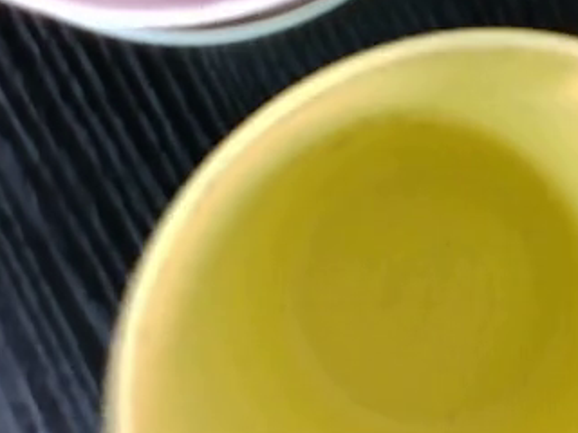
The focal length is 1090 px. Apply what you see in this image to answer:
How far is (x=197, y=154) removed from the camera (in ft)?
0.72

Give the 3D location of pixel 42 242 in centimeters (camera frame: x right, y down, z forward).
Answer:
(-4.9, 0.5, 22.3)

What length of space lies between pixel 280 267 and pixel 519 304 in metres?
0.04

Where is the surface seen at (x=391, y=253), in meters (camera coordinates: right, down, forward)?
(0.019, 0.007, 0.206)

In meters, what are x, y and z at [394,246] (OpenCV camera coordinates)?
(0.020, 0.006, 0.206)

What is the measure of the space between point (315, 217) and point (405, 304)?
25 millimetres

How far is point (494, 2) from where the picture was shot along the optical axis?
8.26 inches

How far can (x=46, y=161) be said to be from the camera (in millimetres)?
221

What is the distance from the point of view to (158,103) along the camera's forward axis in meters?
0.22

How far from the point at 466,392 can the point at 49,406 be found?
85 millimetres

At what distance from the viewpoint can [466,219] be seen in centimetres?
20.3

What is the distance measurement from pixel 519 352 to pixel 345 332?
33 millimetres

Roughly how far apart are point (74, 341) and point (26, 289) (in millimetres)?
14

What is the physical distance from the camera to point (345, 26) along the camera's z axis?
21.2cm

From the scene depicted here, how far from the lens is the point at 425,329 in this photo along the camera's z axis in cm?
20.7

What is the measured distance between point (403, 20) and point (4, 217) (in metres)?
0.09

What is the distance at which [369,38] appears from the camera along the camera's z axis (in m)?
0.21

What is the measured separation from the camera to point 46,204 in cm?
22.2
